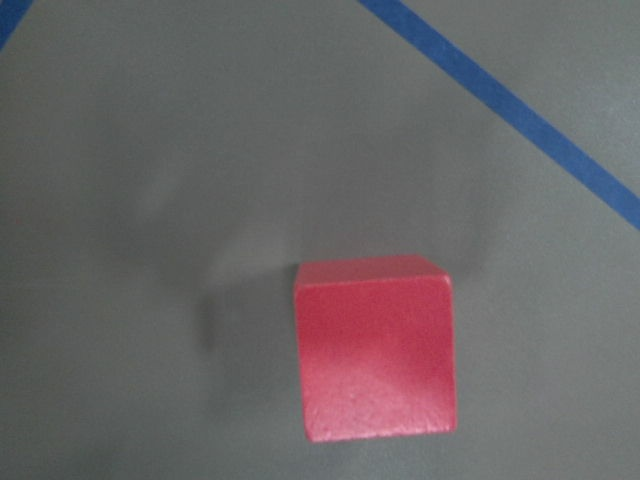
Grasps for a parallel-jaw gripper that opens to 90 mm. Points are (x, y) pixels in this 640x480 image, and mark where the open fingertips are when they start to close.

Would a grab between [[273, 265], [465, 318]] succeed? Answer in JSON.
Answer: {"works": true}

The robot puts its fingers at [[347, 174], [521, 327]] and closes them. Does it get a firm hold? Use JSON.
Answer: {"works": false, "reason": "slips"}

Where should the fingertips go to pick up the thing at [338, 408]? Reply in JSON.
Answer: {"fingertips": [[271, 335], [461, 327]]}

